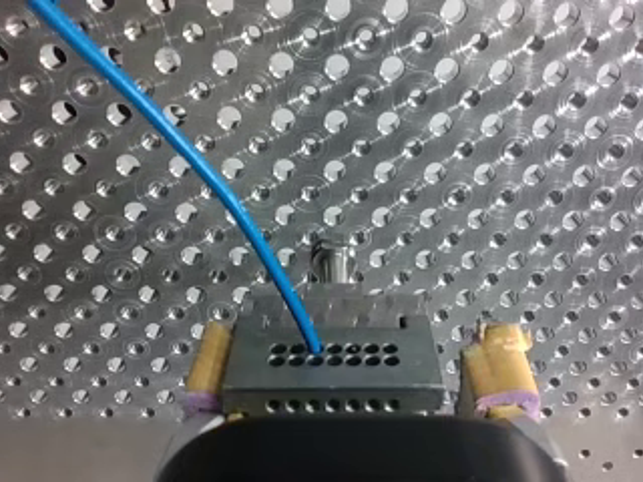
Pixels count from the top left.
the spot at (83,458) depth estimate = 0.32 m
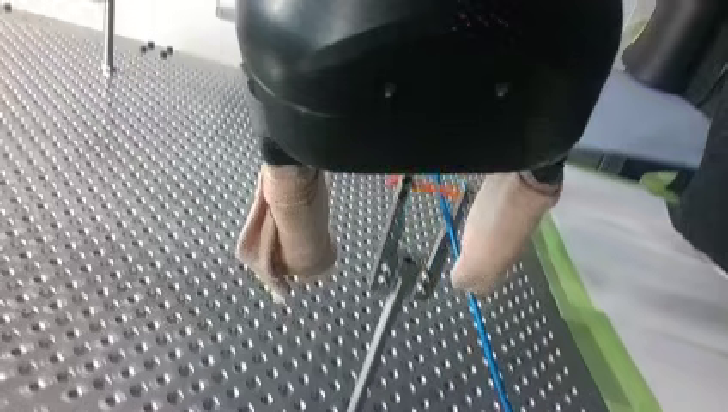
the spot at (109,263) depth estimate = 0.37 m
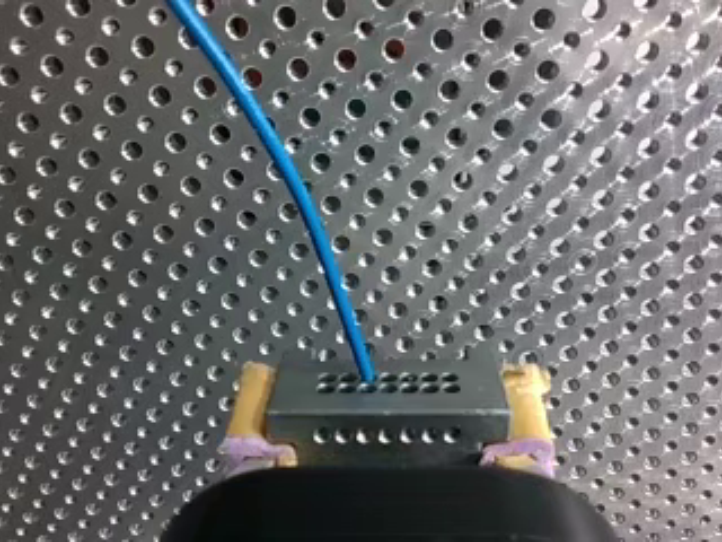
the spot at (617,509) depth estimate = 0.39 m
